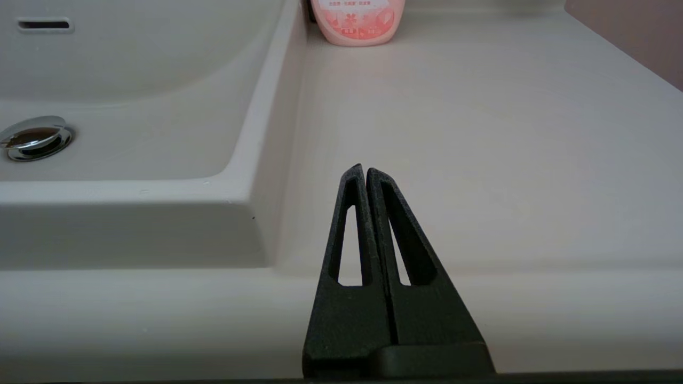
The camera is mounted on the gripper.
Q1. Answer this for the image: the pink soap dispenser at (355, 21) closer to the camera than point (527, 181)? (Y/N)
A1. N

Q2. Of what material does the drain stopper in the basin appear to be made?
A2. Shiny, chrome-like metal.

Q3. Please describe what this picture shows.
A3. The picture shows a black two-fingered gripper in front of a white countertop, with a white sink basin on the left and the lower part of a pink bottle near the top.

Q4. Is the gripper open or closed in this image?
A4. It appears closed.

